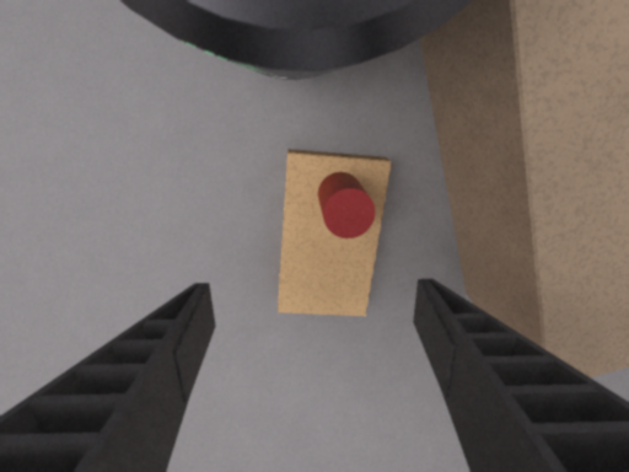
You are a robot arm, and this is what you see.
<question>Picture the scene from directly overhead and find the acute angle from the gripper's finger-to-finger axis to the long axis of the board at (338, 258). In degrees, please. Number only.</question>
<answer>84</answer>
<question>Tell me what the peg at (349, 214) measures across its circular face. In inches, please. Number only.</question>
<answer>0.8</answer>
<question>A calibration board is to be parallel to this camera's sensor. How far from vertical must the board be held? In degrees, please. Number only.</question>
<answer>68</answer>
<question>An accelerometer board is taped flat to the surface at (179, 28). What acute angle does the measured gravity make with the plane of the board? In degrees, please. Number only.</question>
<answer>45</answer>
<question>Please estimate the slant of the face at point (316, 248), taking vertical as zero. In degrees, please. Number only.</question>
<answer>90</answer>
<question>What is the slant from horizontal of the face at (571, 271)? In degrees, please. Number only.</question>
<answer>0</answer>
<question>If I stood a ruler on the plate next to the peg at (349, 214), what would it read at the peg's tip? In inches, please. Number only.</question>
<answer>1.1</answer>
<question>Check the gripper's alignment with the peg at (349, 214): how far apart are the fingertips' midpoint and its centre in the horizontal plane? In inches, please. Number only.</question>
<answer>1.0</answer>
